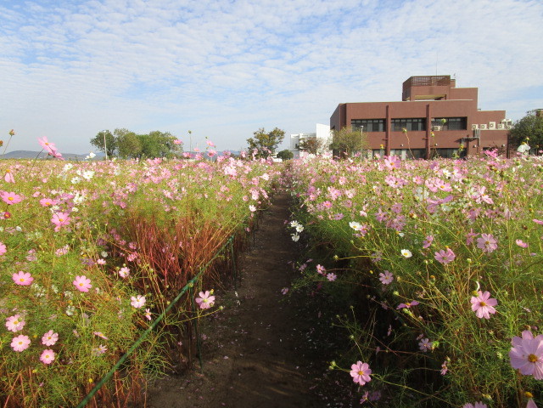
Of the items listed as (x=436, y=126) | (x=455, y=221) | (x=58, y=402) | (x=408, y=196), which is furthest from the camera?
(x=436, y=126)

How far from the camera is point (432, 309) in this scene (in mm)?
1779

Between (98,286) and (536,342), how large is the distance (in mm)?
2243

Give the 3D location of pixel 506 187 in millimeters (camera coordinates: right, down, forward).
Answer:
(1534, -108, 2166)

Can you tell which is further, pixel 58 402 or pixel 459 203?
pixel 459 203

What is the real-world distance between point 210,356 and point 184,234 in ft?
3.47

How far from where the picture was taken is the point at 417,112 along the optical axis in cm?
3716

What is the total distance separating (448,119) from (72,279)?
42.4 meters

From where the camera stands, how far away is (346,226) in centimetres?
308

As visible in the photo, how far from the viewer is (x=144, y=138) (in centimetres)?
6494

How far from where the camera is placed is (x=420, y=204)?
213 cm

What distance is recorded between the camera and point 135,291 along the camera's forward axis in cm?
237

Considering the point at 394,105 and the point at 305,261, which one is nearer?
the point at 305,261

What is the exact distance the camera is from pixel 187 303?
2.74m

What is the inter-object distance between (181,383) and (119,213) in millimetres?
1727

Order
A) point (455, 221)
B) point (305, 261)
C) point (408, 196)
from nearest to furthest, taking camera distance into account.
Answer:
point (455, 221), point (408, 196), point (305, 261)

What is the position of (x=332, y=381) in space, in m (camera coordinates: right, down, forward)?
(0.43, 1.26, 2.36)

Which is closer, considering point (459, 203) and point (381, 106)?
point (459, 203)

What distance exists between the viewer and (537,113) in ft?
98.6

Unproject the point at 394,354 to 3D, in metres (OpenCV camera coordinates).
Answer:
(0.78, 0.96, 2.12)

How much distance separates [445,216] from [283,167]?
16.9 meters

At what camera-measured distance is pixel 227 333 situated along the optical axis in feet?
10.0

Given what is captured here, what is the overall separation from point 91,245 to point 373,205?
7.41ft
